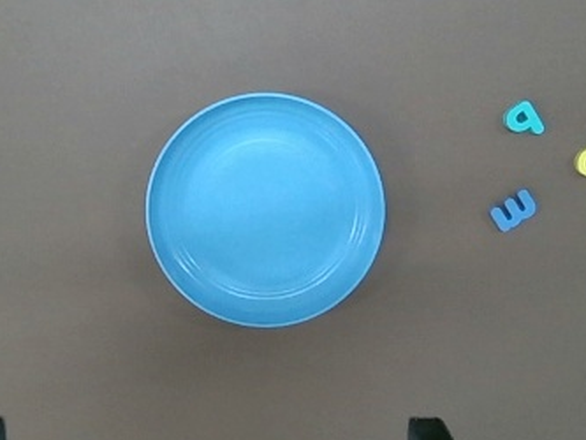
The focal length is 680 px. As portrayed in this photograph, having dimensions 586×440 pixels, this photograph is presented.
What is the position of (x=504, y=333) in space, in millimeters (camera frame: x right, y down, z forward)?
(186, 100, 624)

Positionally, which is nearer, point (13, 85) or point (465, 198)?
point (13, 85)

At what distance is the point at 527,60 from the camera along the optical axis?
0.576m

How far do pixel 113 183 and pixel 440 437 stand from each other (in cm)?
47.7

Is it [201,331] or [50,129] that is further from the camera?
[201,331]

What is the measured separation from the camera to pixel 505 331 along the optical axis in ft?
2.045

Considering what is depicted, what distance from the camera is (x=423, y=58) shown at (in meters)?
0.570

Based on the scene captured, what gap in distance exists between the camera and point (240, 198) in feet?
1.903

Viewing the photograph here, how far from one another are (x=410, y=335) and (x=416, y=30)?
0.264 metres

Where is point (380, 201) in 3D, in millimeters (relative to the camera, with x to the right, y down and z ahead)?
(71, -16, 563)

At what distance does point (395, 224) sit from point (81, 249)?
0.272 m

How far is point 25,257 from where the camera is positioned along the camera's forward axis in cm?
58.4

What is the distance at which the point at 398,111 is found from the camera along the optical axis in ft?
1.897

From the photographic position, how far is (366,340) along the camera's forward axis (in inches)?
24.31

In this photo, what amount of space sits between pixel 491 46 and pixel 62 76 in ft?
1.183

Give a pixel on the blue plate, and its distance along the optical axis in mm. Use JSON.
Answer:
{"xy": [264, 210], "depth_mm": 584}

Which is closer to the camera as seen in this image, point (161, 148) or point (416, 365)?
point (161, 148)

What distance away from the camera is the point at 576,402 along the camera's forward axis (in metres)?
0.641
